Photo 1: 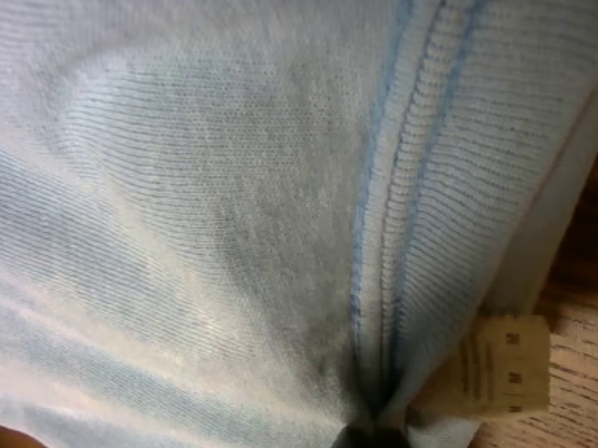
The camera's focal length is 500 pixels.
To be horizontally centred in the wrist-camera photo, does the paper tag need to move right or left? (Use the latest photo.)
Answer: left
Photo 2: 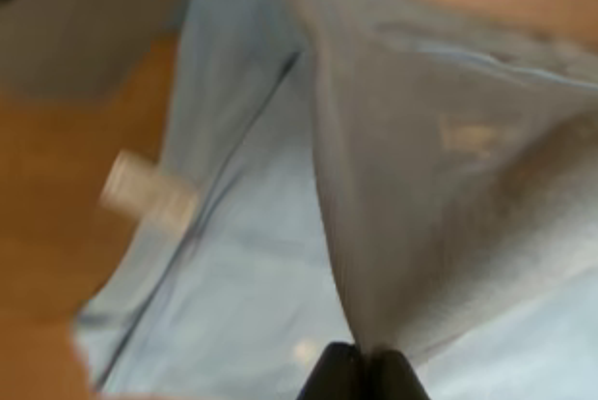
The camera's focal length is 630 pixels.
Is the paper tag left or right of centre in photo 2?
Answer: left
